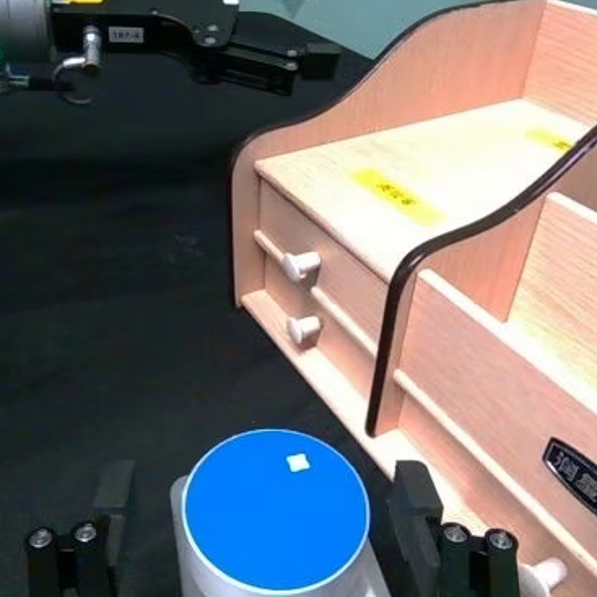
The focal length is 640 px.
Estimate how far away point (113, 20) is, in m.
0.33
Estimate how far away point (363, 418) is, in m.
0.27
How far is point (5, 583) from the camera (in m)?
0.22
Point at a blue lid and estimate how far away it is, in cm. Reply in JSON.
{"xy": [277, 506], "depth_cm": 18.2}
